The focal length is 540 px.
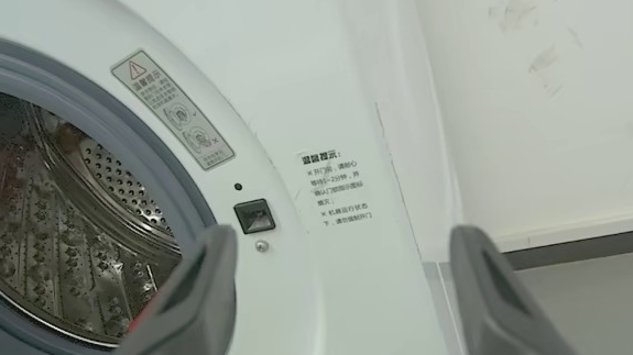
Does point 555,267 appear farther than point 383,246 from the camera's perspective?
Yes

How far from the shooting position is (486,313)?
0.085m

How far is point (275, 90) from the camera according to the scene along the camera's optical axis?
29.1cm

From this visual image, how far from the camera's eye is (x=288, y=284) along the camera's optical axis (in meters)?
0.367

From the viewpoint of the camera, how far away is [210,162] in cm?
34.0

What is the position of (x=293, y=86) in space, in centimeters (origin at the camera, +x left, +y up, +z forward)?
(1.2, 4.8, 28.8)

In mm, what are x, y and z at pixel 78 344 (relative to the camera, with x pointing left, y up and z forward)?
(245, -172, 556)

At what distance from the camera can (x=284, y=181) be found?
1.025ft

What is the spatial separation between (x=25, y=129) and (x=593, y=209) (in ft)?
2.888

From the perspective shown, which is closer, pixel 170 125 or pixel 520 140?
pixel 170 125

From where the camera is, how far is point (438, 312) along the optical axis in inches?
13.14

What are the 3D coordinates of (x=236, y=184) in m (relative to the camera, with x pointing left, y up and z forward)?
(0.050, -0.004, 0.343)

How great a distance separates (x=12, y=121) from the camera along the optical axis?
737mm

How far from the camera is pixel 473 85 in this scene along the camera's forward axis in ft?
2.835

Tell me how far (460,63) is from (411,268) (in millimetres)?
606

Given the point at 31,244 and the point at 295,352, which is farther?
the point at 31,244

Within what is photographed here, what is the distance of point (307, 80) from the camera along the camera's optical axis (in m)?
0.285

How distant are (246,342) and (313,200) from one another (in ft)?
0.489

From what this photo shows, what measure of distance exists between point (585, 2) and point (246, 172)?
0.666 metres

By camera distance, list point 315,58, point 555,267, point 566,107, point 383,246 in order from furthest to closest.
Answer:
point 555,267 > point 566,107 > point 383,246 > point 315,58

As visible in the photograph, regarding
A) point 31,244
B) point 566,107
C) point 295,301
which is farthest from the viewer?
point 566,107

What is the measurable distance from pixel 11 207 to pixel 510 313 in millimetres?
759

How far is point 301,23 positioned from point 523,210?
0.759 m
